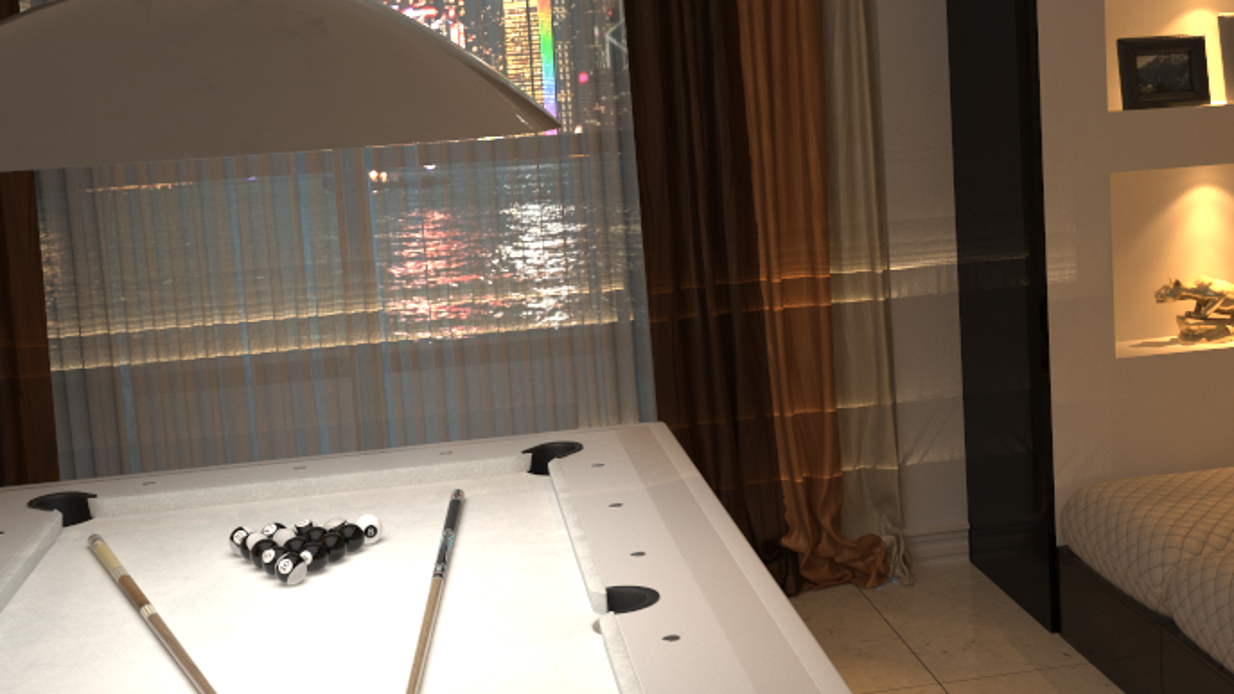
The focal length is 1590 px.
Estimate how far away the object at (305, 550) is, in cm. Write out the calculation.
Edges: (229, 541), (381, 530)
Physical span: about 29.1 cm
Span in the image = sqrt((381 - 229)^2 + (541 - 530)^2) = 152 px
Distance = focal length * physical span / span in the image = 1590 * 29.1 / 152 = 304.4 cm
